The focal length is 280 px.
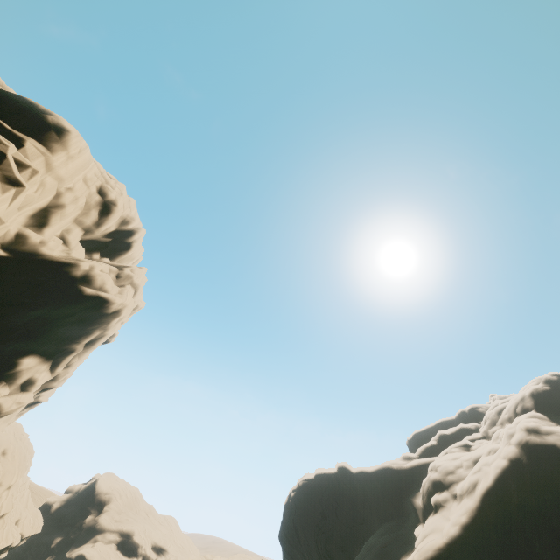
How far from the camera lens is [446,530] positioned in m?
22.8

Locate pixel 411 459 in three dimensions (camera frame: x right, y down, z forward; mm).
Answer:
(18107, 24724, 38500)

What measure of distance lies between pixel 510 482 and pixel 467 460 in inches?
310

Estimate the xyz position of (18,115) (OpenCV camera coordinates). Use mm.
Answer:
(-18598, -11682, 19938)

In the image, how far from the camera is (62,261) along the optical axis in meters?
23.9

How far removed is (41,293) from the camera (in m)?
23.7

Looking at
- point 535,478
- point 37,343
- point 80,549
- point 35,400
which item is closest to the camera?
point 535,478

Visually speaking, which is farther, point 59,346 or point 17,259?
point 59,346

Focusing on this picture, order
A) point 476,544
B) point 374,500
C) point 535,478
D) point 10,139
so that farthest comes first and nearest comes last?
point 374,500 → point 535,478 → point 476,544 → point 10,139

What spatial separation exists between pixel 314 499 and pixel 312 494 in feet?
2.46

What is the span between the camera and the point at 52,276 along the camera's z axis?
77.8 ft

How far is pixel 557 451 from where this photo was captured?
23.6m

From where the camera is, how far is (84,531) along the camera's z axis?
6812 centimetres

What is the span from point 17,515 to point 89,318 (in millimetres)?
33353

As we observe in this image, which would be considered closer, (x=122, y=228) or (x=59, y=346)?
(x=59, y=346)

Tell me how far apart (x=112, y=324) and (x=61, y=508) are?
266 ft

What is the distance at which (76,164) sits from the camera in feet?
77.8

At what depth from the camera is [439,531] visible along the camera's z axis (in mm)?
23500

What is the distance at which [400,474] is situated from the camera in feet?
119

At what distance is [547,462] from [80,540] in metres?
92.8

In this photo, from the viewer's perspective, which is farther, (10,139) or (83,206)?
(83,206)

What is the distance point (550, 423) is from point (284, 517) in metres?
38.4

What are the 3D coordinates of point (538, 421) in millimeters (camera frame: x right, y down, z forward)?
(26390, 14423, 28578)
